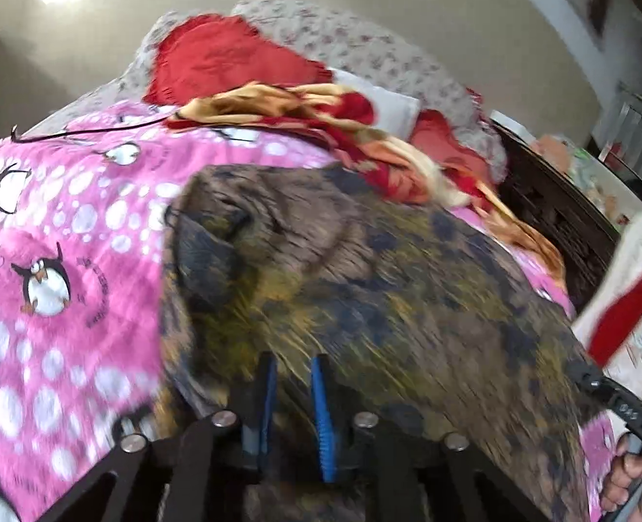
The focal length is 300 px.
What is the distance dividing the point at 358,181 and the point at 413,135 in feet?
2.223

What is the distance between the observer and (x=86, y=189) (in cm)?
15.9

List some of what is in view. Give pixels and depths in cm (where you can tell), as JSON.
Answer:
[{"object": "dark sleeve", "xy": [206, 255], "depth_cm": 14.3}, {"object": "dark garment", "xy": [400, 284], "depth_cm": 21.7}, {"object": "pink penguin blanket", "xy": [37, 225]}, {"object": "black cable", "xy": [85, 133]}]

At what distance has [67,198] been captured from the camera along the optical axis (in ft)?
0.492

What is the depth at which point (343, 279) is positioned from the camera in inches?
7.78

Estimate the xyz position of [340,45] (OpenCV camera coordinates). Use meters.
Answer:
(0.074, -0.615, 0.684)

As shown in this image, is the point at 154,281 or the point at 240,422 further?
the point at 154,281

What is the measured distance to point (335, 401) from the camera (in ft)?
0.281

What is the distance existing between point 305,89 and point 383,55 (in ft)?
1.884

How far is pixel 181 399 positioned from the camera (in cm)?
11.5

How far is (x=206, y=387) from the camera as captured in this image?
0.118 m

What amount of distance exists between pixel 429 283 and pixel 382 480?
197 mm

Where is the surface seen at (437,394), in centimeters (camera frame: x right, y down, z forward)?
(8.2, 9.0, 17.8)

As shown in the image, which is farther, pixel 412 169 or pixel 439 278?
pixel 412 169

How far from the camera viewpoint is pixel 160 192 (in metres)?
0.184

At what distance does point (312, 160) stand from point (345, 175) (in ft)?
0.147

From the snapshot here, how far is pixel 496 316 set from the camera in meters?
0.243

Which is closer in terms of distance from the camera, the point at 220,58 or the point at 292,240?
the point at 292,240
